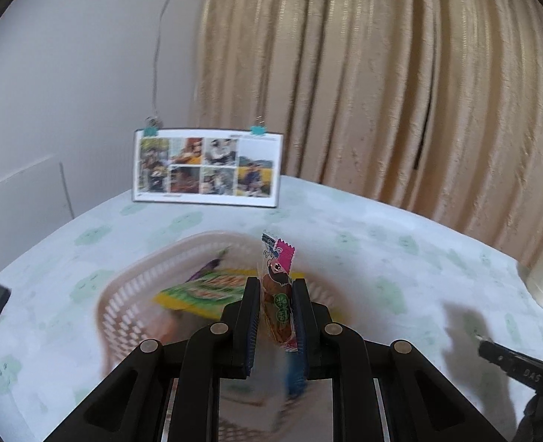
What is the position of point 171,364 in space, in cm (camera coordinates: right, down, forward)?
(-3.5, 4.9, 6.2)

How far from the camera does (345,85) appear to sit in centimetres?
69.2

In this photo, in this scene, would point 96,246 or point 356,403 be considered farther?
point 96,246

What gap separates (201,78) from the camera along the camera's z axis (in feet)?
3.064

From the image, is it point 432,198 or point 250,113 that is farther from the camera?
point 250,113

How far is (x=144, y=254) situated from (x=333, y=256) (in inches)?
10.72

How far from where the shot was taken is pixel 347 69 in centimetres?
66.2

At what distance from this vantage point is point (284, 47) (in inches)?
28.07

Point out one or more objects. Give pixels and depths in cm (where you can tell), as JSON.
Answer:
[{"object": "clipped photo calendar", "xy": [207, 168], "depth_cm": 40.8}, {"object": "long pink-and-orange snack packet", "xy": [278, 261], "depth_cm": 13.7}, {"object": "beige perforated basket", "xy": [132, 271], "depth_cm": 16.1}, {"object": "green packet", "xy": [207, 284]}]

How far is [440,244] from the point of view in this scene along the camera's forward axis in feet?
1.291

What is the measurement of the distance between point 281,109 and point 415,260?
75.3 cm

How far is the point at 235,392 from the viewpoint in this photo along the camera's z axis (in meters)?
0.107

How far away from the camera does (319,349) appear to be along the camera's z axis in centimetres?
6.9

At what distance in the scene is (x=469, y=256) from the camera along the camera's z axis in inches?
14.37

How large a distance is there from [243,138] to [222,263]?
26.6cm

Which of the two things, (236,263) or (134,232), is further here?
(134,232)

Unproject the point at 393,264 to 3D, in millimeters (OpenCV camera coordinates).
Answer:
(196, 69, 328)

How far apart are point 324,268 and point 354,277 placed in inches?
1.77
